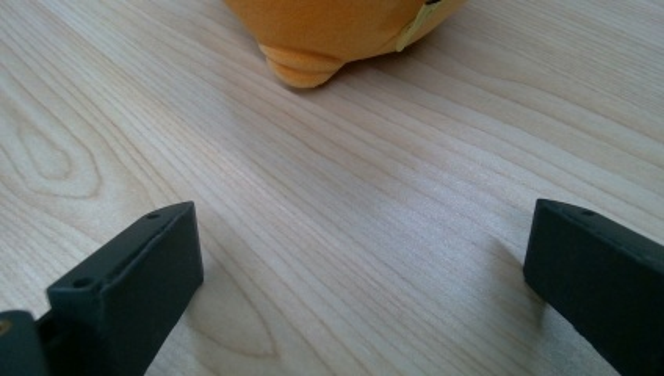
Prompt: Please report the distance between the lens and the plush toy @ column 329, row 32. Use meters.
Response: 0.100 m.

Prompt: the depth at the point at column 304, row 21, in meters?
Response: 0.096 m.

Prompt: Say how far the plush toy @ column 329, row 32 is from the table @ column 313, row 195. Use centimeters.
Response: 4.9 cm.

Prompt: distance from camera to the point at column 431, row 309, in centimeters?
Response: 9.3 cm.

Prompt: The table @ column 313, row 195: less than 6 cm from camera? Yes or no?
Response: No.

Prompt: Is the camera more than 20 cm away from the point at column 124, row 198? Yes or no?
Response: No.

